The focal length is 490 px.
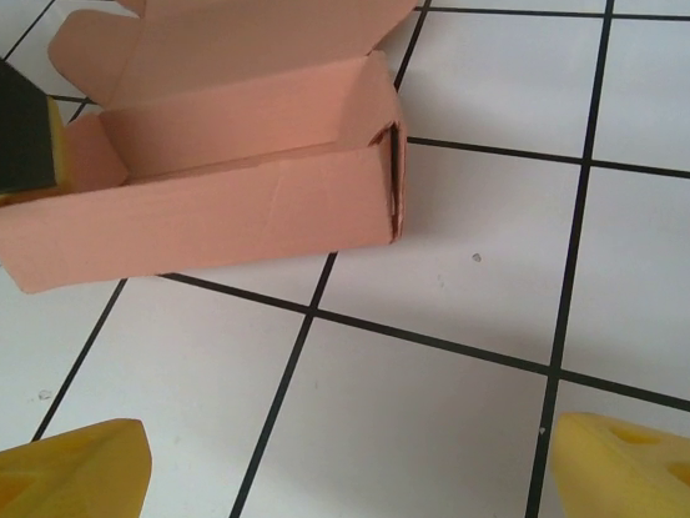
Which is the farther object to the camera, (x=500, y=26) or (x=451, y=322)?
(x=500, y=26)

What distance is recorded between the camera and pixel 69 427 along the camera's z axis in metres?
0.21

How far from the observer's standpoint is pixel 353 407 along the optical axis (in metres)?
0.19

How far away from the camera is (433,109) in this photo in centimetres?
25.7

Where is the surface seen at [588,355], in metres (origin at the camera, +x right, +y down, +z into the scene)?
(0.091, 0.036, 0.185)

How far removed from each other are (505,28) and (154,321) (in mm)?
243

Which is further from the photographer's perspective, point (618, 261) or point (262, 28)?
point (262, 28)

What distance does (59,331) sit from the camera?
23.5cm

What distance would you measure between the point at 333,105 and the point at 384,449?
0.16 m

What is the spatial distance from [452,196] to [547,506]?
130 millimetres

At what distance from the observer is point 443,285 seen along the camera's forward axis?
209 millimetres

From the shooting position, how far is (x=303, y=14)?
0.28 m

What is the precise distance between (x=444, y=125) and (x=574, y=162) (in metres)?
0.06

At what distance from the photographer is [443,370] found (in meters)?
0.19

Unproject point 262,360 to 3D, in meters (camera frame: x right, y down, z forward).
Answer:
(-0.035, 0.043, 0.209)

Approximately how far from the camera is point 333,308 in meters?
0.21

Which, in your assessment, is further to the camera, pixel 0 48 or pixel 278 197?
pixel 0 48

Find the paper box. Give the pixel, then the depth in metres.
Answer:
(227,206), 0.169 metres
